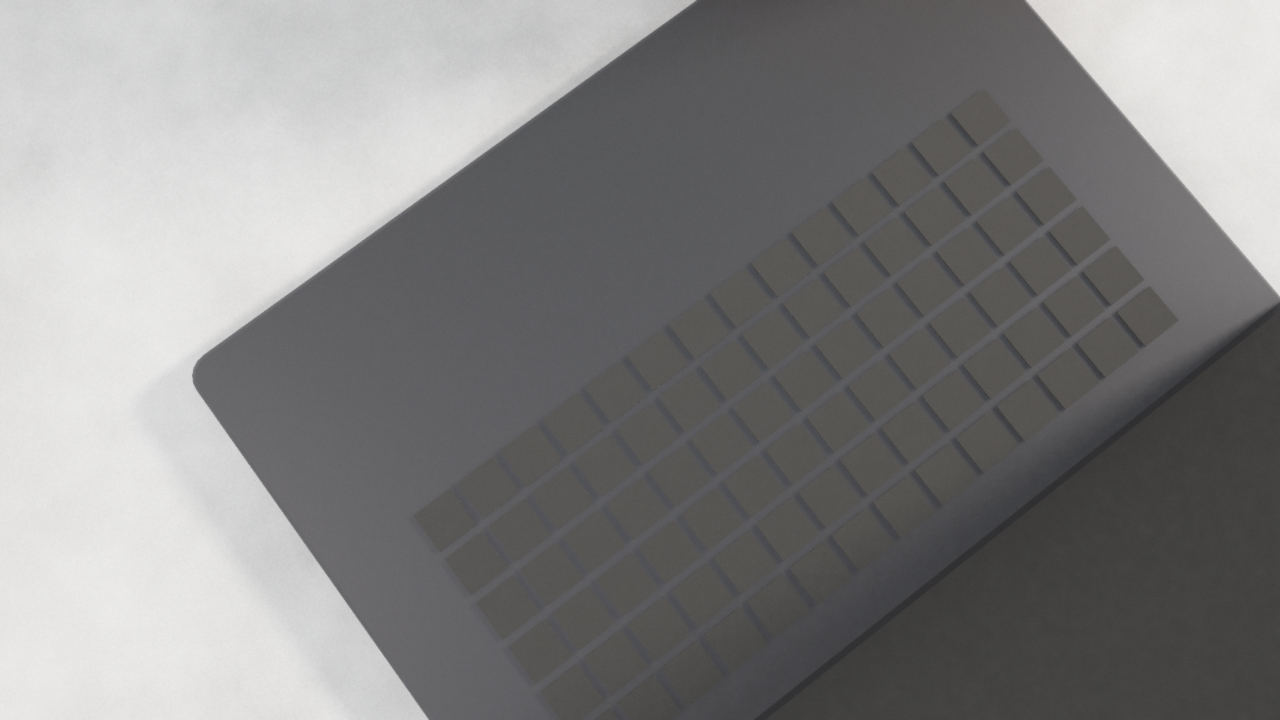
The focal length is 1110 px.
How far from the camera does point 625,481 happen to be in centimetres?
39.7

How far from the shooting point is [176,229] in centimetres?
42.3

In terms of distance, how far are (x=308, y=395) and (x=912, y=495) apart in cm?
22.0

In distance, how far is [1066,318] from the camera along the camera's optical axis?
0.40 metres

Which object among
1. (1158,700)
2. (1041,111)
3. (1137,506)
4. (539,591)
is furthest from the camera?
(1041,111)

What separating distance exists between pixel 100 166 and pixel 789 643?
12.38 inches

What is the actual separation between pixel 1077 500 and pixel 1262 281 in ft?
0.39

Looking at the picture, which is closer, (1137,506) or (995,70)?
(1137,506)

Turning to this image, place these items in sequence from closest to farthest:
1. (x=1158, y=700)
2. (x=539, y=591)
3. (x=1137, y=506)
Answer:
1. (x=1158, y=700)
2. (x=1137, y=506)
3. (x=539, y=591)

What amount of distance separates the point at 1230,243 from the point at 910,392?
13.2 centimetres

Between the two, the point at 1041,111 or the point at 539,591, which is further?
the point at 1041,111

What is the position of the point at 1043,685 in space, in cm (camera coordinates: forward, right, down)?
(27.9, 10.1, 8.2)

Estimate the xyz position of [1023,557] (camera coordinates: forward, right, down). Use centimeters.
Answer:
(35.5, 12.3, 6.3)

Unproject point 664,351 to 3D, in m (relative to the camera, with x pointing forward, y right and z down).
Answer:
(0.403, 0.009, -0.003)

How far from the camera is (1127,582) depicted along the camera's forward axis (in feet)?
0.97

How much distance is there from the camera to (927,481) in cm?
39.6

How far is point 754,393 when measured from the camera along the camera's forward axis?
0.40 metres

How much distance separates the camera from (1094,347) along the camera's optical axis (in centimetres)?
40.3

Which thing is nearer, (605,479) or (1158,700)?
(1158,700)

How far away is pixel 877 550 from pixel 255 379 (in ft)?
0.76

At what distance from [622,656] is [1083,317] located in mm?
206

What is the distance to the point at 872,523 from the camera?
1.292 ft

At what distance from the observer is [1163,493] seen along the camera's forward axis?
0.33 meters
